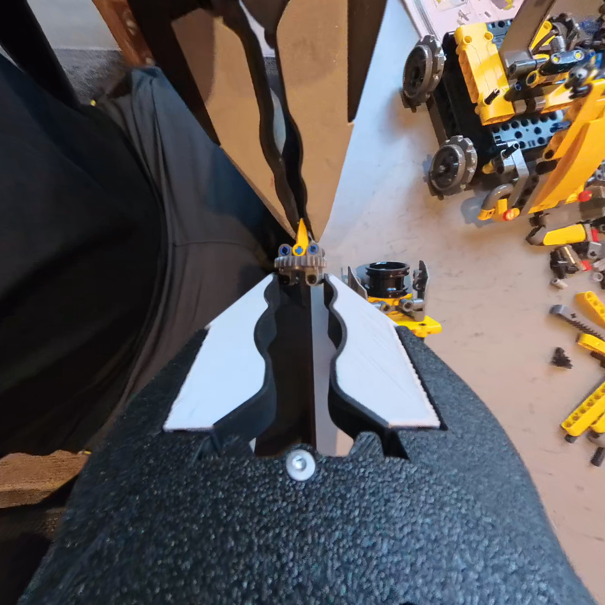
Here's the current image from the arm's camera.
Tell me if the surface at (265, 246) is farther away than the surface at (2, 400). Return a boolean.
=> True
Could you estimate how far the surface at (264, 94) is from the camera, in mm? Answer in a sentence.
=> The surface at (264, 94) lies at roughly 107 millimetres from the camera.
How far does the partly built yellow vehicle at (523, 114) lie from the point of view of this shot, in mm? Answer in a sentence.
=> In this image, the depth of the partly built yellow vehicle at (523, 114) is roughly 189 millimetres.
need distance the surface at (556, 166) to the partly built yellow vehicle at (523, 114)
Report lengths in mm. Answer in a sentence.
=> The distance separating the surface at (556, 166) and the partly built yellow vehicle at (523, 114) is roughly 55 millimetres.
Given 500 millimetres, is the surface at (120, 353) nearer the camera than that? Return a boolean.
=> True
